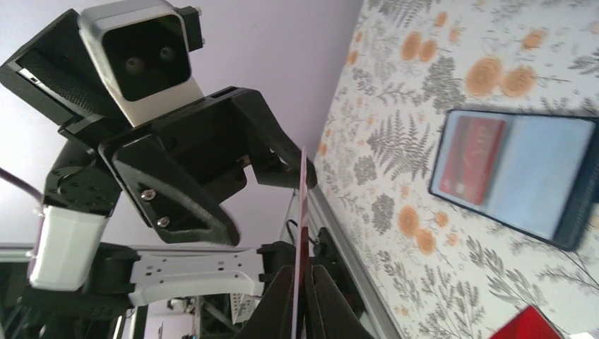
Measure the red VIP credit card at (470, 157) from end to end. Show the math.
True span ~ 8.5 cm
Endpoints: (458, 198), (483, 118)
Span in the image = sqrt((483 - 458)**2 + (198 - 118)**2) = 84 px
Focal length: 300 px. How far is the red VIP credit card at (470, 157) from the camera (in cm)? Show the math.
Depth = focal length * true span / span in the image = 300 * 8.5 / 84 = 30.4 cm
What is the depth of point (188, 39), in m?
0.170
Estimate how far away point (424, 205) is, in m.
0.384
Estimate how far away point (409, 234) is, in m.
0.404
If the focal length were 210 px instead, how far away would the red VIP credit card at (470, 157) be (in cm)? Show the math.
Depth = focal length * true span / span in the image = 210 * 8.5 / 84 = 21.2 cm
